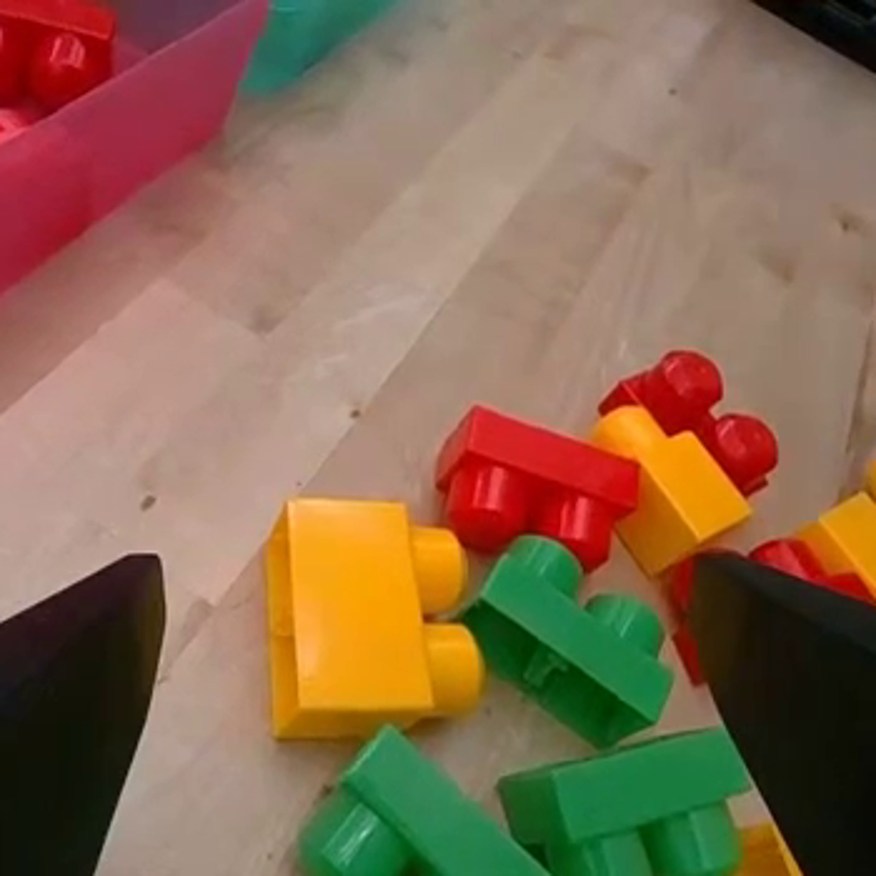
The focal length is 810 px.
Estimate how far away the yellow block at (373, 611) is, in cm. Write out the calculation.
Physical size ~ 6.6 cm
Opposite edges: (369, 501), (378, 726)
Size in the image = sqrt((378 - 369)**2 + (726 - 501)**2) = 225 px
Distance from the camera = focal length * physical size / size in the image = 810 * 6.6 / 225 = 23.8 cm
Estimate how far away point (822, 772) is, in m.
0.079
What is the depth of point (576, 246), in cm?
39.5
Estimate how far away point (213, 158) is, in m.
0.359
